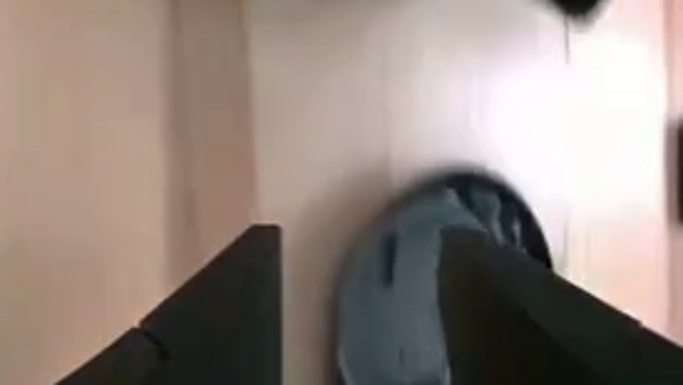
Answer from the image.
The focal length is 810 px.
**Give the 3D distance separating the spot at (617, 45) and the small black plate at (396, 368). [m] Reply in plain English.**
The spot at (617, 45) and the small black plate at (396, 368) sit about 0.088 metres from each other.

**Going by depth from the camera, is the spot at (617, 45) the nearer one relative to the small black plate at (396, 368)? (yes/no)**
no

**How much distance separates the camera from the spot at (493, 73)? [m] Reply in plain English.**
Along the camera's viewing axis, the spot at (493, 73) is 0.163 metres out.

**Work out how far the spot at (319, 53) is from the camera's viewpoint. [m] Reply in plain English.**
Relative to the camera, the spot at (319, 53) sits at a depth of 0.143 metres.

